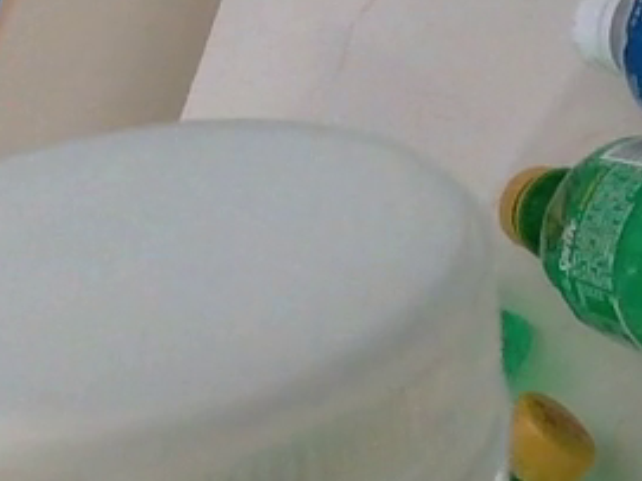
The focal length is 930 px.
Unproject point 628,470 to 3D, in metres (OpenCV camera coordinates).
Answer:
(0.097, 0.072, 0.291)

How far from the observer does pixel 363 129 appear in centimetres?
46.9

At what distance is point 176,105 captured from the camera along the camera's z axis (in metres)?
0.716

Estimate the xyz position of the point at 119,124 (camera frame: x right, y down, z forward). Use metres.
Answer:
(-0.150, -0.085, 0.695)

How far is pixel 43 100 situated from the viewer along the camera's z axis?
2.173 ft

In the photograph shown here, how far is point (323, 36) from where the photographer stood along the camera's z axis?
528 mm

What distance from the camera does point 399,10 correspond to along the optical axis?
0.476 m

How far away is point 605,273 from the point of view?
24.9 cm

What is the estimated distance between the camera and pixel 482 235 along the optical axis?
36.7 cm

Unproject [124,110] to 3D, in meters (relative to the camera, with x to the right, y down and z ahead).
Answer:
(-0.146, -0.096, 0.695)

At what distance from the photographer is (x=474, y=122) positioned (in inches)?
15.86

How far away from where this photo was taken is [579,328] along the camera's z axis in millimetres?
324
